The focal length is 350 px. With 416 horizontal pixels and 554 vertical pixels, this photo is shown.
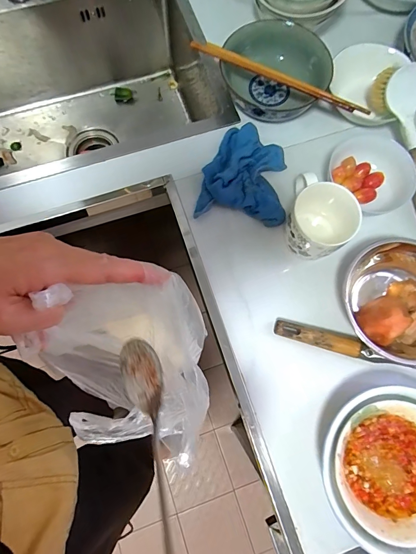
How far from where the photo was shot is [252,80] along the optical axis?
547mm

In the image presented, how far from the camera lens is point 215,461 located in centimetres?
118.1

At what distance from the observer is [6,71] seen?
655 mm

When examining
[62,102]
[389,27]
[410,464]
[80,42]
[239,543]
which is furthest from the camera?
[239,543]

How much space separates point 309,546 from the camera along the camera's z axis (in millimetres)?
396

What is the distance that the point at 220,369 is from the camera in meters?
1.252

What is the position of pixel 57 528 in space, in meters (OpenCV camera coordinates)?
(-0.150, 0.251, 0.346)

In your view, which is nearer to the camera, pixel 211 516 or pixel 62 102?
pixel 62 102

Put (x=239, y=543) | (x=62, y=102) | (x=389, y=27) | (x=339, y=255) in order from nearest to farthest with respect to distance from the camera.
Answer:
(x=339, y=255), (x=389, y=27), (x=62, y=102), (x=239, y=543)

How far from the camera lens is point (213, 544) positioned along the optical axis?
1139 millimetres

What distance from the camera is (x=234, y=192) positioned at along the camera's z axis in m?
0.483

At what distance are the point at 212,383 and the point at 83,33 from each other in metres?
1.049

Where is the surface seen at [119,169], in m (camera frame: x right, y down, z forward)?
(-0.135, -0.164, 0.528)

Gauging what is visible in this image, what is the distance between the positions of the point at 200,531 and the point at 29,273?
49.80 inches

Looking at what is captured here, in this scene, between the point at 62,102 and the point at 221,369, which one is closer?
the point at 62,102

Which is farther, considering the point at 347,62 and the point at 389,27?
the point at 389,27

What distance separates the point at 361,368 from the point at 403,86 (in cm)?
37.6

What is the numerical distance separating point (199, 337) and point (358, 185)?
31.3 cm

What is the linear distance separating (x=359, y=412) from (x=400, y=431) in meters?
0.059

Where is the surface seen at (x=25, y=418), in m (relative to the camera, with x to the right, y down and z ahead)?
(-0.204, 0.158, 0.388)

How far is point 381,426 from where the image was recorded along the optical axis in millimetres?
396

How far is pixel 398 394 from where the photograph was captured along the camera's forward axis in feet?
1.309

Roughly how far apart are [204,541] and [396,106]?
1323mm
